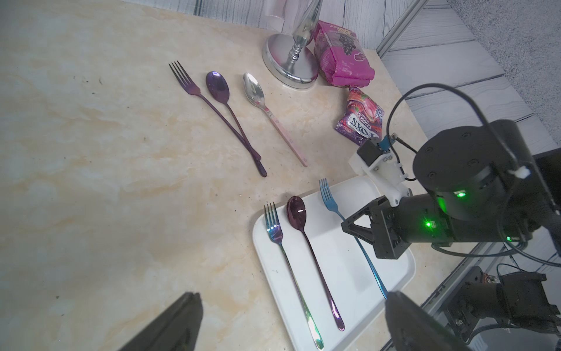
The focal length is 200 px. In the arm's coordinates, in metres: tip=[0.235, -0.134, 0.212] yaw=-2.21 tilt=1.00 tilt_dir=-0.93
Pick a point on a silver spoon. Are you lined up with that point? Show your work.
Silver spoon: pixel (254, 91)
Spot straight below the gripper: (223, 289)
Gap right in the picture ≈ 0.013 m
Gap up in the picture ≈ 0.318 m
Picture right, in the arm's axes = (cos(yaw), sin(yaw)) = (cos(-2.21), sin(-2.21)) = (-0.597, -0.803)
Picture up, in the arm's axes = (-sin(yaw), cos(yaw)) = (0.803, -0.597)
Move = gap right * picture right + gap up * picture up = 0.013 * (-0.597, -0.803) + 0.318 * (0.803, -0.597) = (0.248, -0.200) m
New position = tip + move = (0.235, -0.134) + (0.248, -0.200) = (0.483, -0.334) m
Length of the move = sqrt(0.248^2 + (-0.200)^2) = 0.319 m
Lined up (within 0.02 m)? 0.319 >= 0.02, so no
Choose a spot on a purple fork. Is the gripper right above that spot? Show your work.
Purple fork: pixel (188, 84)
Spot straight below the gripper: (223, 289)
Gap right in the picture ≈ -0.100 m
Gap up in the picture ≈ 0.292 m
Picture right, in the arm's axes = (cos(yaw), sin(yaw)) = (cos(-2.21), sin(-2.21)) = (-0.597, -0.803)
Picture up, in the arm's axes = (-sin(yaw), cos(yaw)) = (0.803, -0.597)
Move = gap right * picture right + gap up * picture up = -0.100 * (-0.597, -0.803) + 0.292 * (0.803, -0.597) = (0.294, -0.094) m
New position = tip + move = (0.235, -0.134) + (0.294, -0.094) = (0.529, -0.228) m
Length of the move = sqrt(0.294^2 + (-0.094)^2) = 0.309 m
Lined up (within 0.02 m)? 0.309 >= 0.02, so no
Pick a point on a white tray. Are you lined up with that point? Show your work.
White tray: pixel (347, 273)
Spot straight below the gripper: (223, 289)
Gap right in the picture ≈ 0.203 m
Gap up in the picture ≈ 0.020 m
Picture right, in the arm's axes = (cos(yaw), sin(yaw)) = (cos(-2.21), sin(-2.21)) = (-0.597, -0.803)
Picture up, in the arm's axes = (-sin(yaw), cos(yaw)) = (0.803, -0.597)
Move = gap right * picture right + gap up * picture up = 0.203 * (-0.597, -0.803) + 0.020 * (0.803, -0.597) = (-0.105, -0.175) m
New position = tip + move = (0.235, -0.134) + (-0.105, -0.175) = (0.130, -0.309) m
Length of the move = sqrt((-0.105)^2 + (-0.175)^2) = 0.204 m
Lined up (within 0.02 m)? 0.204 >= 0.02, so no
